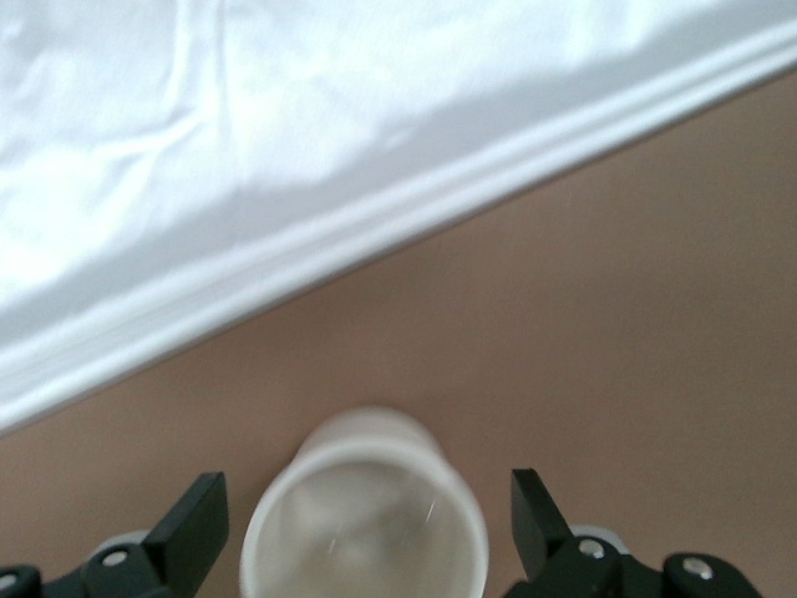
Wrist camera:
vertical error from the tool axis to the cup, wrist view ... down 70 millimeters
lateral move to align with the cup ... left 6 millimeters
forward reach from fingertips to the cup ... 93 millimeters
